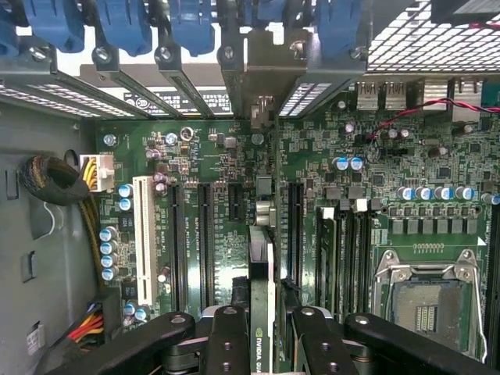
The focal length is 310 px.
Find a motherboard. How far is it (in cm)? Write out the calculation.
Pixel: (376, 220)
Opposite edges: (99, 201), (489, 235)
Size in pixels = √((489 - 99)² + (235 - 201)²) = 391 px
True size ≈ 27.5 cm
Depth = focal length × true size / size in pixels = 310 × 27.5 / 391 = 21.8 cm
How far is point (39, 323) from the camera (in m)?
0.164
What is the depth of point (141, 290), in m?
0.205
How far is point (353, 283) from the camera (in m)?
0.217
